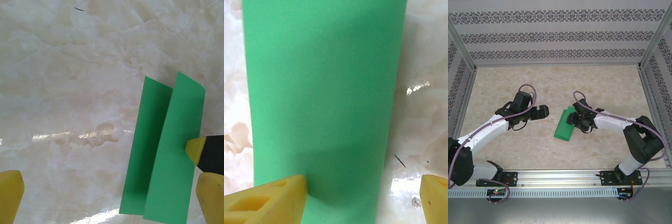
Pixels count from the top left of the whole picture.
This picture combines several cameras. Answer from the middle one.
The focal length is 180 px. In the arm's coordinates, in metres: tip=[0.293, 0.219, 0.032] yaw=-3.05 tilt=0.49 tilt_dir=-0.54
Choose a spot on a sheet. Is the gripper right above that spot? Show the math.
Sheet: pixel (322, 93)
Going straight down, the gripper lands at: (373, 171)
Error right in the image ≈ -0.023 m
Error up in the image ≈ 0.045 m
Image right, in the arm's axes = (cos(yaw), sin(yaw)) = (cos(-3.05), sin(-3.05)) = (-0.996, -0.091)
Image up, in the arm's axes = (-sin(yaw), cos(yaw)) = (0.091, -0.996)
Move = error right × image right + error up × image up = -0.023 × (-0.996, -0.091) + 0.045 × (0.091, -0.996) = (0.027, -0.043) m
Target = tip + move = (0.293, 0.219) + (0.027, -0.043) = (0.320, 0.176) m
Distance to move = √(0.027² + (-0.043)²) = 0.051 m
Lined up (within 0.02 m)? 0.051 ≥ 0.02, so no
